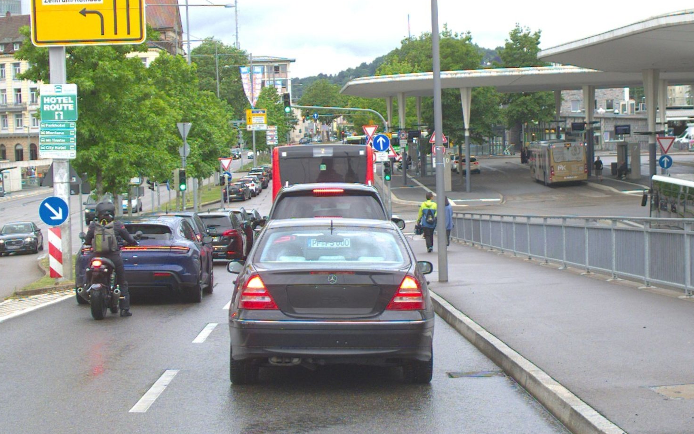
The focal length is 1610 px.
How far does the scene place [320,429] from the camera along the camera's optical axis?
10825 mm

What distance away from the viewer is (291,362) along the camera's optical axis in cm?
1281

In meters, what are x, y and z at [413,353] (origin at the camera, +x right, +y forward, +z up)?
(0.53, 12.70, -1.07)

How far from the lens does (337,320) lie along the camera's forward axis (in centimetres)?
1259

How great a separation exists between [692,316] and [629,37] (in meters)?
35.7

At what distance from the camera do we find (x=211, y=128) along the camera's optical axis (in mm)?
72236

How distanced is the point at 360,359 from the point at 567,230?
65.7 ft

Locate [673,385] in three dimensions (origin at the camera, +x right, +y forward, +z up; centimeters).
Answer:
(236, 1168, -121)

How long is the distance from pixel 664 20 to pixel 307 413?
36963mm

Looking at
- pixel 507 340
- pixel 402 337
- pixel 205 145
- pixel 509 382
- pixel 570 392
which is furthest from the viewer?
pixel 205 145

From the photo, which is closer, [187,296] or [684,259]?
[684,259]

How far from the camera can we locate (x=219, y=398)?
1246cm

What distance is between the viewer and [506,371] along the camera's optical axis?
14.4 meters

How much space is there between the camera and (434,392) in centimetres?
1298

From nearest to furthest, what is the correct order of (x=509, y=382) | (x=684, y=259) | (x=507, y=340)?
(x=509, y=382)
(x=507, y=340)
(x=684, y=259)

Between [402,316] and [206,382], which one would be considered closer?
[402,316]

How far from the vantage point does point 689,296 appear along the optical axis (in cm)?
2106

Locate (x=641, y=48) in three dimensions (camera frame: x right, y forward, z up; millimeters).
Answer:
(10194, 55990, 5784)

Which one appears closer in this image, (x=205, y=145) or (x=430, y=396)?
(x=430, y=396)

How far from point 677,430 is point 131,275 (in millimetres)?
13547

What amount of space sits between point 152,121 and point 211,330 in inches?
1337

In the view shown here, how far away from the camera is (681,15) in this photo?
149ft

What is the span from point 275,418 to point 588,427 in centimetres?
230
